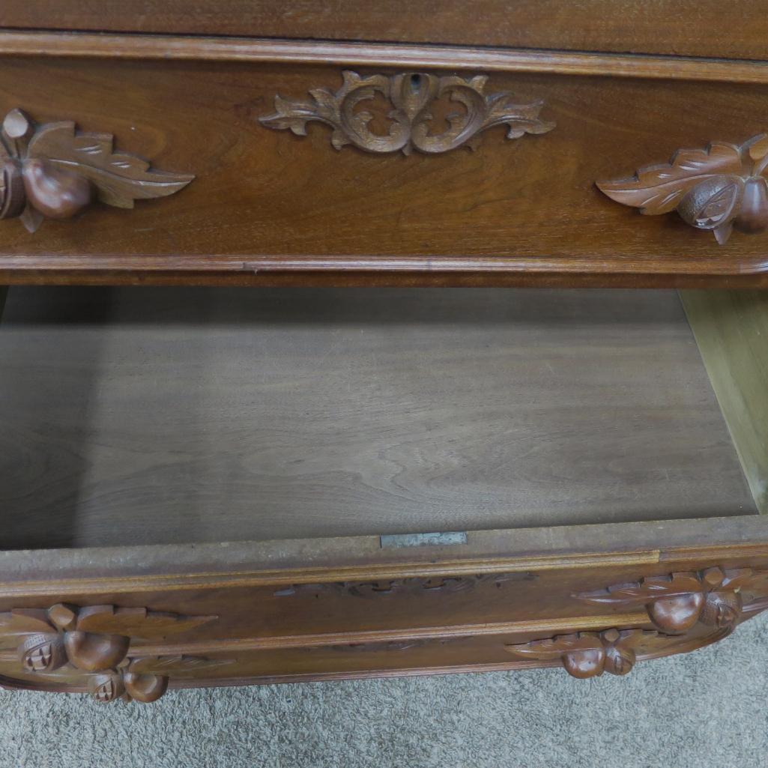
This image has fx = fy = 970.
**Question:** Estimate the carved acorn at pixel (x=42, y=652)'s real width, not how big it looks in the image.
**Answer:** 4.1 cm

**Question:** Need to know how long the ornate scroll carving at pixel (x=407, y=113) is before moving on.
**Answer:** 21.3 cm

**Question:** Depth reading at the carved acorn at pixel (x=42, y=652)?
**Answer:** 82.3 cm

